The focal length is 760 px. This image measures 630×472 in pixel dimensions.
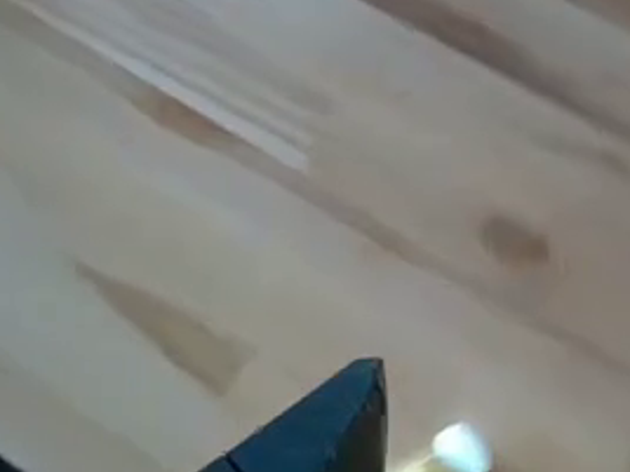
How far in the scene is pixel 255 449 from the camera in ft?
0.254

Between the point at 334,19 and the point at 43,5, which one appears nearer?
the point at 334,19

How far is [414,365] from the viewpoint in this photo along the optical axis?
0.368 m

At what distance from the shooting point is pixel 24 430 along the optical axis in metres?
0.457

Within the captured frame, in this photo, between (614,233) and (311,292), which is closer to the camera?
(614,233)

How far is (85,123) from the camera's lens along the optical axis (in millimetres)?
435

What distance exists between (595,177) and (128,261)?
0.808 feet

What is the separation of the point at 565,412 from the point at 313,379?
0.126 meters

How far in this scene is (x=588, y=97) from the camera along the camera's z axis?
0.332 m

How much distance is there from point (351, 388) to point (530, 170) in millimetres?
272

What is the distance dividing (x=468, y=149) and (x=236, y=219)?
0.410 ft

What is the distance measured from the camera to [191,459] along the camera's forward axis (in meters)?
0.417

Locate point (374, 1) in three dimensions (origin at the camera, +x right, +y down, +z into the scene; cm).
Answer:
(3.0, -11.3, 37.0)

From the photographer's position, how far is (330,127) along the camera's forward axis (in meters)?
0.381

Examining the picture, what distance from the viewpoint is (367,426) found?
0.089 meters

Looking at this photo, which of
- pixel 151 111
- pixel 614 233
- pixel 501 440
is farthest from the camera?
pixel 151 111

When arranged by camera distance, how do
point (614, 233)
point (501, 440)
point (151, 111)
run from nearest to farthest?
1. point (614, 233)
2. point (501, 440)
3. point (151, 111)

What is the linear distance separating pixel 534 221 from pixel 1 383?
311mm

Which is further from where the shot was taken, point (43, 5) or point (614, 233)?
point (43, 5)

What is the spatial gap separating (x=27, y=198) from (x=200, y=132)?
110 mm

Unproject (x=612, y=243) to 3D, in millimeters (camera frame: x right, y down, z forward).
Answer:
(135, 3, 329)

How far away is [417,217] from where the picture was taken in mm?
365

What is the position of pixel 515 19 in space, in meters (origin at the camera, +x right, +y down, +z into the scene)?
(0.093, -0.100, 0.344)
